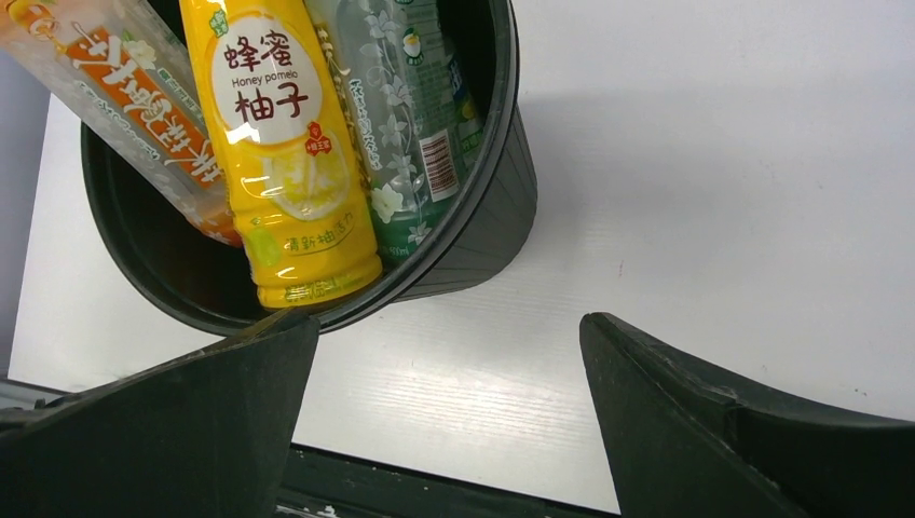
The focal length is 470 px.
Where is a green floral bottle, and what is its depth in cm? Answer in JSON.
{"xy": [388, 59], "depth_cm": 21.7}
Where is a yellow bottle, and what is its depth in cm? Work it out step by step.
Position in the image: (264, 83)
Opposite edges: (219, 161), (345, 125)
Span in pixels = √((345 - 219)² + (161 - 125)²) = 131 px
Physical span ≈ 6.1 cm
Depth = focal length · physical span / span in pixels = 470 · 6.1 / 131 = 21.9 cm
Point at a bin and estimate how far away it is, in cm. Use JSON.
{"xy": [186, 270], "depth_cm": 25.6}
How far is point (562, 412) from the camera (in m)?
0.423
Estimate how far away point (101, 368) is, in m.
0.601
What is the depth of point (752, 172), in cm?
39.1
